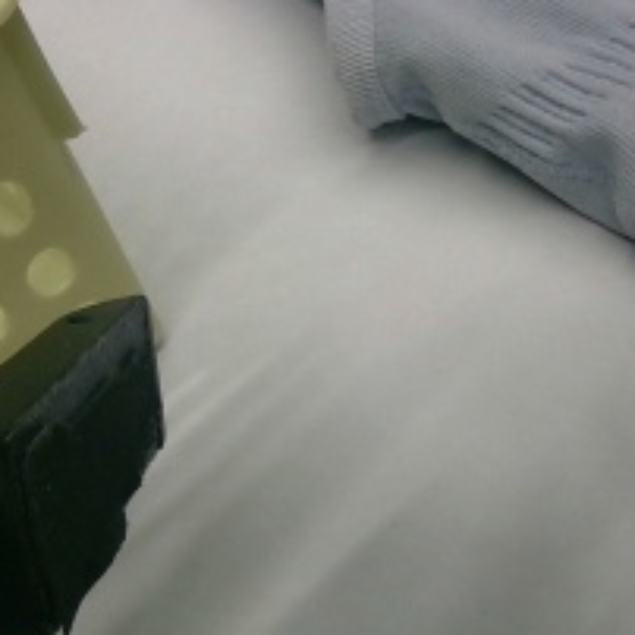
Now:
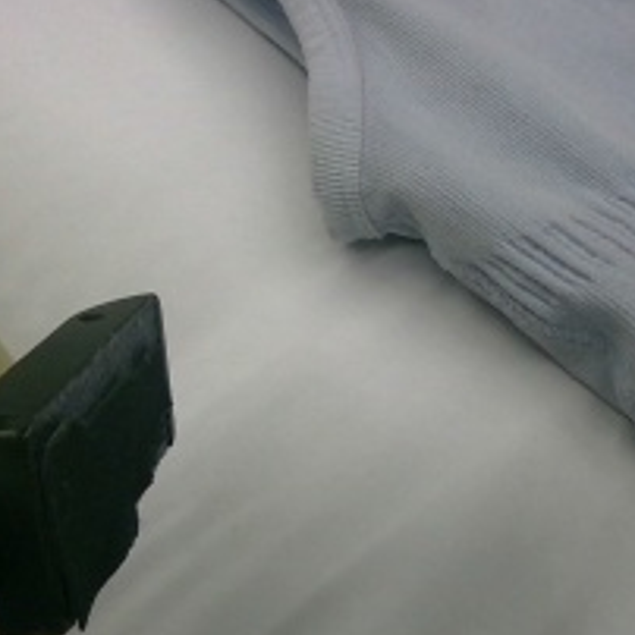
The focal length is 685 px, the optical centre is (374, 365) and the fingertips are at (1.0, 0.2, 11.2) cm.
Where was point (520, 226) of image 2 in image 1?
[521, 76]
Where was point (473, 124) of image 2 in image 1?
out of view
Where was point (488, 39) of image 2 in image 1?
out of view
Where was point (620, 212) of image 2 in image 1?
[612, 52]
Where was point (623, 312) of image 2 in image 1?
[616, 139]
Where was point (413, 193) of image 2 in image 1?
[423, 59]
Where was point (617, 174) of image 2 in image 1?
[608, 20]
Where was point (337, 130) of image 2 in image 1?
[353, 15]
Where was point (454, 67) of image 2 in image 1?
out of view
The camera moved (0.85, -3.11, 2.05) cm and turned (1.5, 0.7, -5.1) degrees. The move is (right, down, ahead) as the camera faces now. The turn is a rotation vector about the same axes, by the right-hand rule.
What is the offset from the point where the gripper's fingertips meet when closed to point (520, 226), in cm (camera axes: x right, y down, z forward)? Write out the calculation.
In image 1: (521, 76)
Lens distortion: small
With the camera's turn undone = (521, 76) rotated by (-1.5, -0.7, 5.1) degrees = (535, 111)
Shift in y = 111 - 226 = -115 px
Pixels from centre = 111 - 365 = -254 px
Depth = (focal length * move down - pixels from centre * move ahead) / shift = (685 * (-3.11) - (-254) * 2.05) / (-115) = (-2130.35 - (-520.7)) / (-115) = -1609.65 / (-115) = 14.0 cm
Right of the camera = (x - centre x) * depth / focal length = (520 - 374) * 14.0 / 685 = 3.0 cm
Down from the camera = (y - centre y) * depth / focal length = (226 - 365) * 14.0 / 685 = -2.8 cm
From the fingertips = (right, down, depth) - fingertips = (3.0, -2.8, 14.0) - (1.0, 0.2, 11.2) = (2.0, -3.0, 2.8) cm
Between the fingers? no
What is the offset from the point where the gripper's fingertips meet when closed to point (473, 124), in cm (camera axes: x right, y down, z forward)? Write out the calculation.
In image 1: out of view, so can't triangulate
Estimated depth: about 15.3 cm
Right of the camera = (x - centre x) * depth / focal length = (473 - 374) * 15.3 / 685 = 2.2 cm
Down from the camera = (y - centre y) * depth / focal length = (124 - 365) * 15.3 / 685 = -5.4 cm
From the fingertips = (right, down, depth) - fingertips = (2.2, -5.4, 15.3) - (1.0, 0.2, 11.2) = (1.2, -5.6, 4.1) cm
Between the fingers? no
